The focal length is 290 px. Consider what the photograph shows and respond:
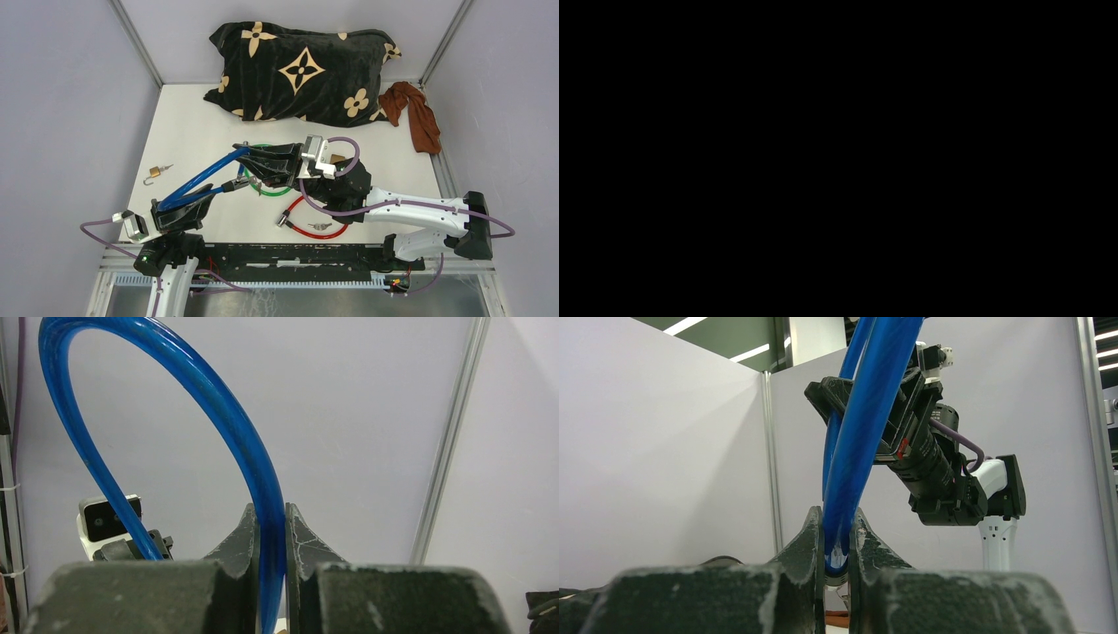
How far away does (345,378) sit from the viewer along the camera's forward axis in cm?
67.6

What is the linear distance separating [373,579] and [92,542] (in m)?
0.329

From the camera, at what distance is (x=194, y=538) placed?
67.5 centimetres

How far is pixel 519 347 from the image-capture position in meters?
0.654

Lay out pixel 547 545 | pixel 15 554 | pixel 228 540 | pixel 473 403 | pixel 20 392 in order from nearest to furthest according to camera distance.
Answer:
pixel 228 540
pixel 20 392
pixel 15 554
pixel 547 545
pixel 473 403

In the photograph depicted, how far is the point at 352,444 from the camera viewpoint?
2.388ft

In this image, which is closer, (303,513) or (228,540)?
(228,540)

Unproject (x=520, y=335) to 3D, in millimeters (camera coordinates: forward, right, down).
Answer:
(651, 559, -323)

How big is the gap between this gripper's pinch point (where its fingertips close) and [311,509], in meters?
0.607

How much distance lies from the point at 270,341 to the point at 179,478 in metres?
0.356

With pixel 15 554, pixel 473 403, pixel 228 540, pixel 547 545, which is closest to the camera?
pixel 228 540

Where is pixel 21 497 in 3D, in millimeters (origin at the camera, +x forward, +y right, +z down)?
(550, -498, 41)

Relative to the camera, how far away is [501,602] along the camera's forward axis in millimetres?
664

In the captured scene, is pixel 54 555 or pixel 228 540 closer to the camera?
pixel 228 540

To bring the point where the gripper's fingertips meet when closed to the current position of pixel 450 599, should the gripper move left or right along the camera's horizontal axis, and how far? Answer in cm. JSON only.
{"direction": "right", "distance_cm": 2.1}

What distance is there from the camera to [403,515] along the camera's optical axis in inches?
33.11

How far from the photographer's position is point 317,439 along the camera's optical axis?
0.698m

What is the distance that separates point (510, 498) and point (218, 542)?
69.9 cm

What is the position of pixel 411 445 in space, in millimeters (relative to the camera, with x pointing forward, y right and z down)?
(782, 368, -84)

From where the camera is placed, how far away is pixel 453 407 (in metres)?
0.779

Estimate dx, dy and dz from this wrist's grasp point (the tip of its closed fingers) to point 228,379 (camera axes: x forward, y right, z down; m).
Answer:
(0.452, -0.104, -0.222)

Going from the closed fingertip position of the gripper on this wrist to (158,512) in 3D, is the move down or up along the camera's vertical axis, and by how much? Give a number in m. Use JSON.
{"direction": "down", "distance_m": 0.064}

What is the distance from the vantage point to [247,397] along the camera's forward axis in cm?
62.3

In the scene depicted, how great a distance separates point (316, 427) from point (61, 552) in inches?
24.58

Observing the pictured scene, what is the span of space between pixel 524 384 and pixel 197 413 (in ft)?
2.404

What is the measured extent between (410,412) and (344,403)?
0.653ft

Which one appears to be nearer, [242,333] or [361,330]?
[242,333]
